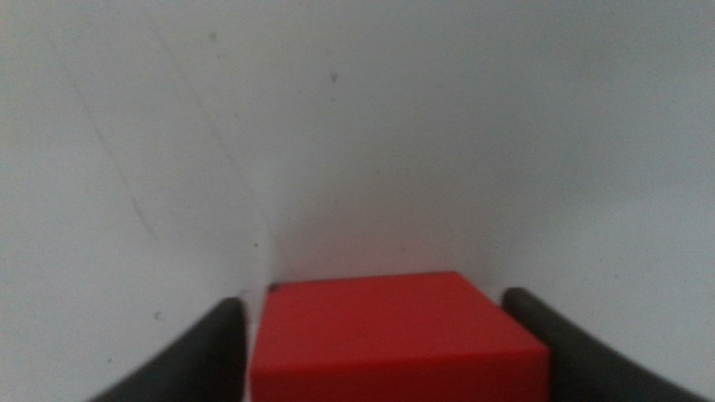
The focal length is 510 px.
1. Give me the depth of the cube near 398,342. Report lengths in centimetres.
9.7
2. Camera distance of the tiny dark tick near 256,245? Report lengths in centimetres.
13.1
